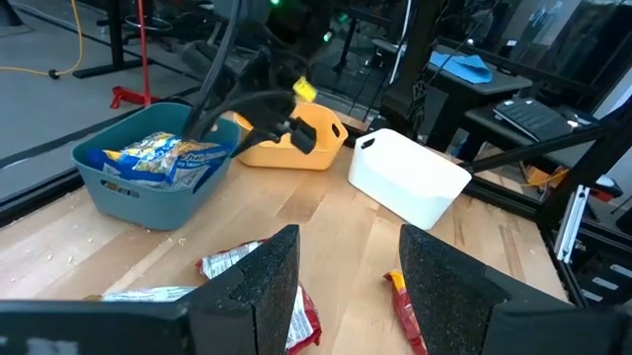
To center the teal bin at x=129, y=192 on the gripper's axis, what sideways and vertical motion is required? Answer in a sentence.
Aligning the claw with the teal bin at x=129, y=192 in gripper coordinates takes 23.0 cm to the left and 8.3 cm down.
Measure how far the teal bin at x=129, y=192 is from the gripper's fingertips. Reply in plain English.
Straight-line range from the fingertips to the teal bin at x=129, y=192: 34.5 cm.
